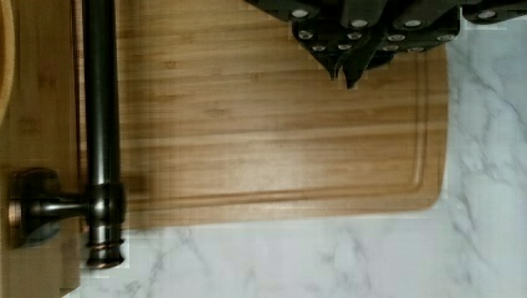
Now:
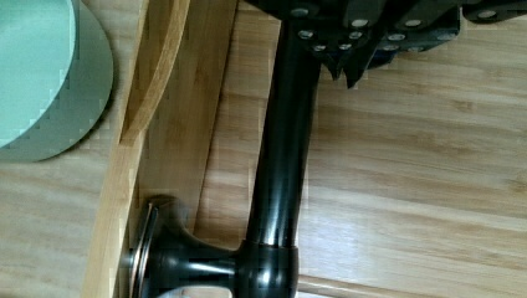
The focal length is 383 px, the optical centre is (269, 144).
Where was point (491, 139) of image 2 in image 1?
[194, 85]
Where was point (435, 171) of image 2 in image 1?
[161, 115]
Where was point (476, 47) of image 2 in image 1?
[174, 20]
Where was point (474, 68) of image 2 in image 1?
[175, 36]
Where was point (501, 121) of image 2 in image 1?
[198, 70]
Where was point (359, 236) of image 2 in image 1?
hidden
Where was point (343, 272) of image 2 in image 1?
hidden
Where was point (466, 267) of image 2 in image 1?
[191, 174]
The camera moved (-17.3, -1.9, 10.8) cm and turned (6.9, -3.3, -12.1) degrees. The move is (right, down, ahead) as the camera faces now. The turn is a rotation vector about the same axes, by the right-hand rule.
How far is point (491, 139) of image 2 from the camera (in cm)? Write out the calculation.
Same point in image 1: (194, 85)
Lens distortion: small
Corrected for the turn = (194, 85) rotated by (-6.9, 3.3, 12.1) degrees = (226, 120)
Shift in x = 226 − 491 = -265 px
Pixels from centre = 226 − 269 = -43 px
Depth = (focal length × move right − pixels from centre × move ahead) ÷ shift = (383 × (-17.3) − (-43) × 10.8) ÷ (-265) = (-6625.9 − (-464.4)) ÷ (-265) = -6161.5 ÷ (-265) = 23.3 cm
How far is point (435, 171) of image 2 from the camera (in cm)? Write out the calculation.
Same point in image 1: (161, 115)
Lens distortion: small
Corrected for the turn = (161, 115) rotated by (-6.9, 3.3, 12.1) degrees = (188, 142)
Shift in x = 188 − 435 = -247 px
Pixels from centre = 188 − 269 = -81 px
Depth = (focal length × move right − pixels from centre × move ahead) ÷ shift = (383 × (-17.3) − (-81) × 10.8) ÷ (-247) = (-6625.9 − (-874.8)) ÷ (-247) = -5751.1 ÷ (-247) = 23.3 cm
